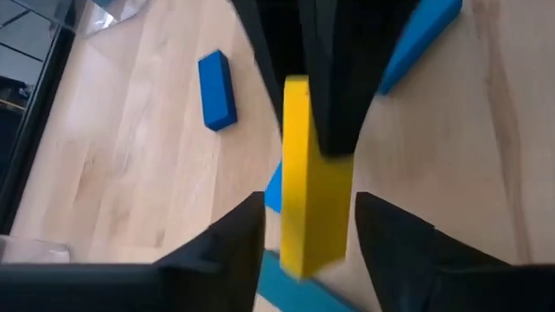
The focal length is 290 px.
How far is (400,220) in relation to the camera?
0.258 ft

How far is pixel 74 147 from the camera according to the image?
347mm

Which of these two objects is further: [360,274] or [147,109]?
[147,109]

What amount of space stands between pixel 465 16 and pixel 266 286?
216 mm

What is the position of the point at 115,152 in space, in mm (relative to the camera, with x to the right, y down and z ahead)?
(-170, -4, 307)

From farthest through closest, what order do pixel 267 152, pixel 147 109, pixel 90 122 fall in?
pixel 90 122, pixel 147 109, pixel 267 152

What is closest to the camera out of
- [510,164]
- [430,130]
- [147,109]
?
[510,164]

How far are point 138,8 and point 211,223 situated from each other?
31.6 centimetres

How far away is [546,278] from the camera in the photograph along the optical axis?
0.035m

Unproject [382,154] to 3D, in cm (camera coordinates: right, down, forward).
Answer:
(6.7, -0.1, 18.4)

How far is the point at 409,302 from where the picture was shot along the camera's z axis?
0.223ft

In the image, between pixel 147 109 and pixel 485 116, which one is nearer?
pixel 485 116

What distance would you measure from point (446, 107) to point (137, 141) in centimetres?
27.5

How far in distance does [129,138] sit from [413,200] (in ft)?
0.901

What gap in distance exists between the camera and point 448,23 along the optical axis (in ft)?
0.624

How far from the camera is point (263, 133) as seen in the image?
23.0cm

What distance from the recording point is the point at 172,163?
26.4 cm

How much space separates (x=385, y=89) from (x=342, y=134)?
0.108 m

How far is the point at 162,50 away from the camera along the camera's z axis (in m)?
0.328

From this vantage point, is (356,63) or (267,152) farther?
(267,152)

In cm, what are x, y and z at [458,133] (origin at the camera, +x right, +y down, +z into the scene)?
(10.6, -1.3, 16.8)

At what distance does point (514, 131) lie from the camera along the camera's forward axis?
155 mm

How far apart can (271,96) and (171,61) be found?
0.243 m
